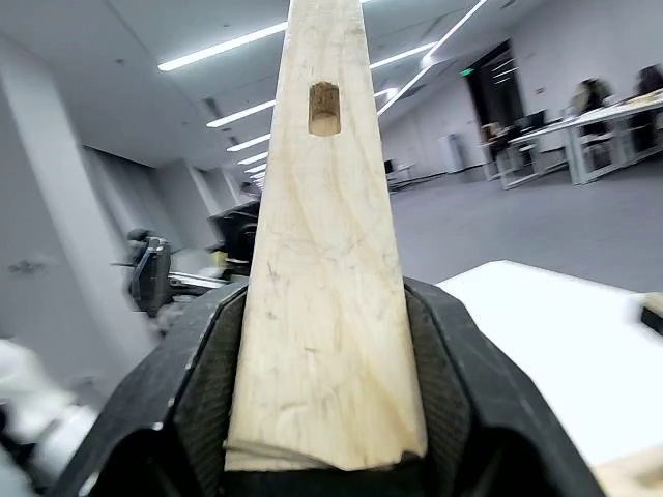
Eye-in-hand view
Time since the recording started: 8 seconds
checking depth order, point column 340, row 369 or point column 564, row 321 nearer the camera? point column 340, row 369
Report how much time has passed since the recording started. 8 seconds
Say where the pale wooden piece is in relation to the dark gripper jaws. Between the gripper jaws
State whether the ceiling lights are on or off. The ceiling lights are on.
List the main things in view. A pale wooden piece with a slot, dark gripper jaws, a white surface, desks in the background and ceiling lights are in view.
